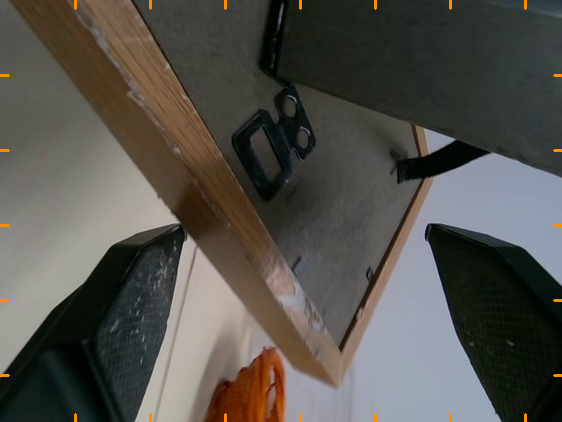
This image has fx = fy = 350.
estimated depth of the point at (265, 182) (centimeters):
11
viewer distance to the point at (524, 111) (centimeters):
8
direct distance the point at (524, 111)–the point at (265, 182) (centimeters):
7
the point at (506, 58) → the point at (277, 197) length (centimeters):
7
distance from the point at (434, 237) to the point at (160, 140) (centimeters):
8
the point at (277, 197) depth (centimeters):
11
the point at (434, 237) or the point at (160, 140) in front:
point at (160, 140)
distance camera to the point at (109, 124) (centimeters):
8
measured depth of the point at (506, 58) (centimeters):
8
